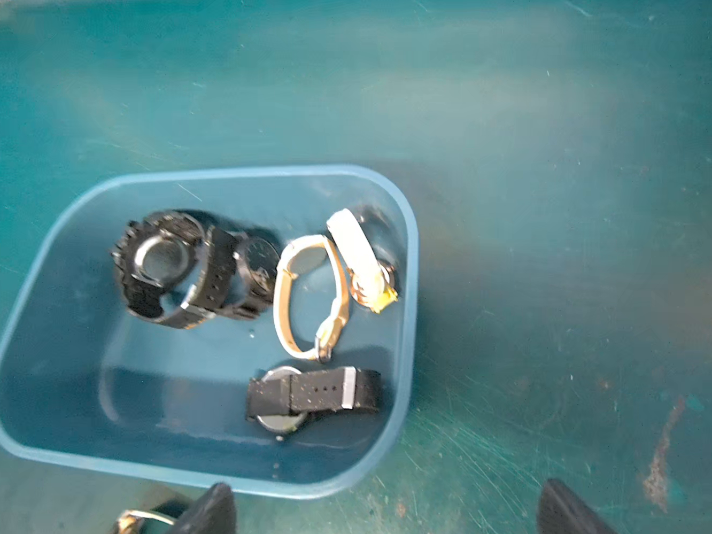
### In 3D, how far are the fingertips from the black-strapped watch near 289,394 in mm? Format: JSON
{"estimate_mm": 138}

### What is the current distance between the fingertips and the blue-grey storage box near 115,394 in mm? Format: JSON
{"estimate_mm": 249}

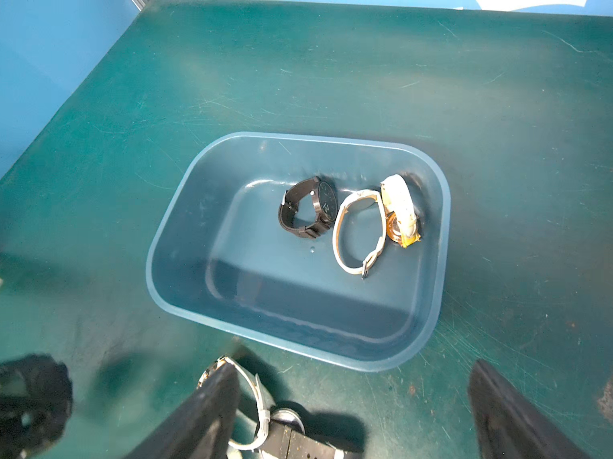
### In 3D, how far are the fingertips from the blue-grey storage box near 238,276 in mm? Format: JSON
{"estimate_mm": 217}

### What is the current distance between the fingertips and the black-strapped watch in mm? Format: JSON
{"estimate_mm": 188}

